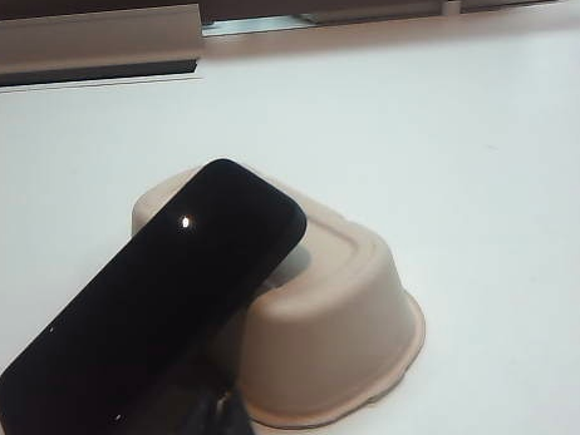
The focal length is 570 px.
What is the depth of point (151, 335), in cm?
25.5
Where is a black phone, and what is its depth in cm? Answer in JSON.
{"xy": [150, 326], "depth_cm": 25.8}
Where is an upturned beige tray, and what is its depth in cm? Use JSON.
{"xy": [343, 321], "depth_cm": 25.4}
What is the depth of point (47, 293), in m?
0.35
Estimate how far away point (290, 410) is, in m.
0.26
